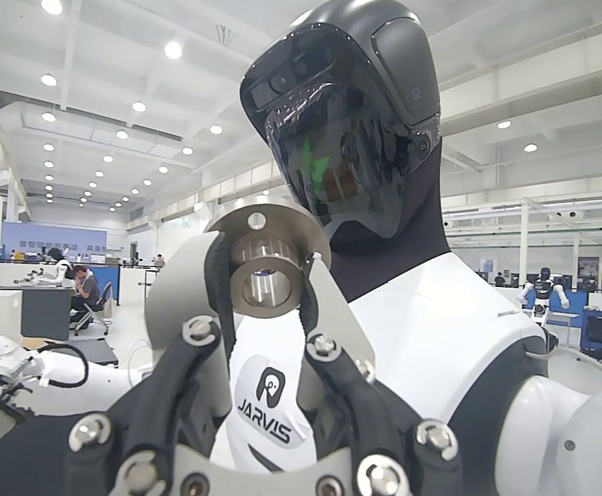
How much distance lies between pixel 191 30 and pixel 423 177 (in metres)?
5.577

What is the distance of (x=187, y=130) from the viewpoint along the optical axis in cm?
704.2

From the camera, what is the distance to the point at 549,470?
0.196 metres

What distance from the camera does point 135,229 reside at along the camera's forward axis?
24.705 ft

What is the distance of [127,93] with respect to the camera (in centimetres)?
586.9

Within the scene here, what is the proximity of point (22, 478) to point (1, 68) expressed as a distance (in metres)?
7.541

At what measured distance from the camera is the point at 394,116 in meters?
0.279

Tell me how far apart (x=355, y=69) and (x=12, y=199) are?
354.49 inches

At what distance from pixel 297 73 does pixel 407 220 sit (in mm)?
171

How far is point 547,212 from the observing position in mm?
7484

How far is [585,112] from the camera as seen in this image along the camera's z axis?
5533mm

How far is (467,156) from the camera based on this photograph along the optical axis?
7.268m

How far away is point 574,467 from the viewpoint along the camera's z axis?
0.594 feet

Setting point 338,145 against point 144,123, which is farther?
point 144,123

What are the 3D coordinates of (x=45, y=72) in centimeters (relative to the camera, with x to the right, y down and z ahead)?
(-457.7, -320.0, 520.5)

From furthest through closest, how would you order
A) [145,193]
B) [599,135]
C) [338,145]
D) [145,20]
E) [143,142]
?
[145,193] → [143,142] → [599,135] → [145,20] → [338,145]

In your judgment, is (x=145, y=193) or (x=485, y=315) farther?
(x=145, y=193)

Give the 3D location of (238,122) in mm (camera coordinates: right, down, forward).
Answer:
(-1357, -2722, 6943)

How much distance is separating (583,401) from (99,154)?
8814mm

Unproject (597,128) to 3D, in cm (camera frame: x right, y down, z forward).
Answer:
(517.1, -209.8, 588.0)

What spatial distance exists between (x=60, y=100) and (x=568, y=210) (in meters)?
10.860

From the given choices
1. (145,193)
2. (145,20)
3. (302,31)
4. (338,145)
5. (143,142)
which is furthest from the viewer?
(145,193)
